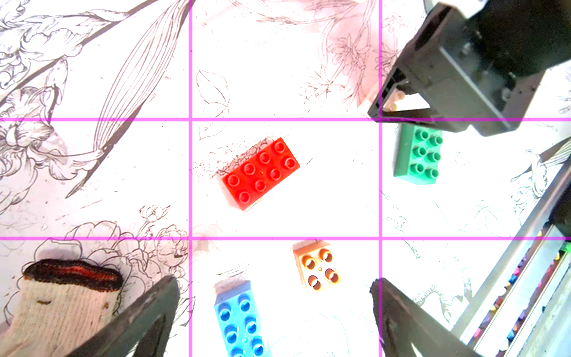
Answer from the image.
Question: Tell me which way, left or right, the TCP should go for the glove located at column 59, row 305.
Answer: left

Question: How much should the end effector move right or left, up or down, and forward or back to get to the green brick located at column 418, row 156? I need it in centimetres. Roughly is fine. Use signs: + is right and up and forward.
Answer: [+14, +2, +12]

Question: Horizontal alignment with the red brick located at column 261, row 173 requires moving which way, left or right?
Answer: left

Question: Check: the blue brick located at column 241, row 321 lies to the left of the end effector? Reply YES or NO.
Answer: YES

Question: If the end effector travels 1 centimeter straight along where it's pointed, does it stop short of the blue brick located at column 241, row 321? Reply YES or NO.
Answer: YES

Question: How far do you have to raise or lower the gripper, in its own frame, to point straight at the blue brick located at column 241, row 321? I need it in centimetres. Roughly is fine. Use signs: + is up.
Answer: -8

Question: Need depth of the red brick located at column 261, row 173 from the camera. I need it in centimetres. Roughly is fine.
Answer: 17

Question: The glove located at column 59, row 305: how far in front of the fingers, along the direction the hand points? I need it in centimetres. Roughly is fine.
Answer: 3

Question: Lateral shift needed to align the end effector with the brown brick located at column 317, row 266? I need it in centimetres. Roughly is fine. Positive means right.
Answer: +3

